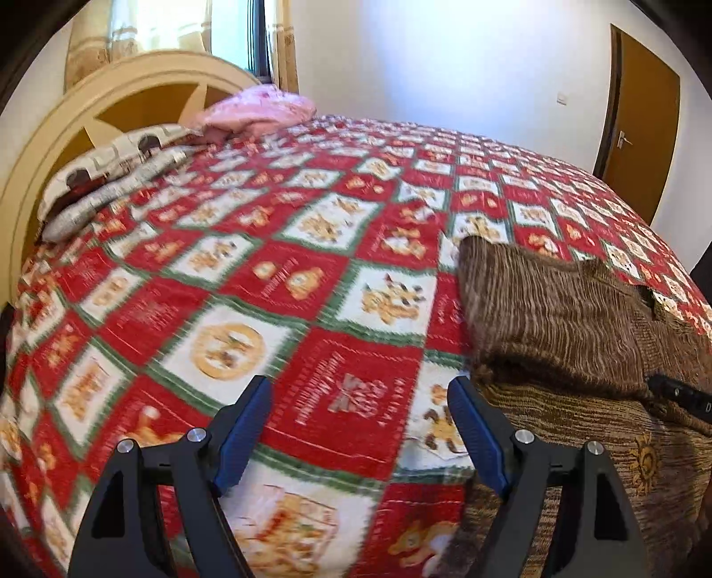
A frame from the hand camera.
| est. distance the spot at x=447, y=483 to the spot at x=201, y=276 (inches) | 10 |
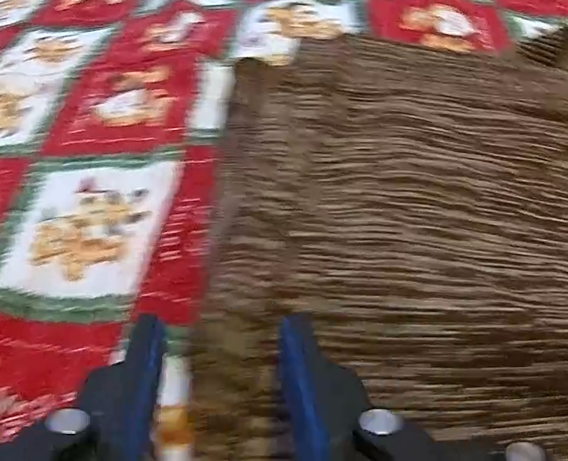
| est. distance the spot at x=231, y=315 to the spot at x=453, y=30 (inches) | 9 |
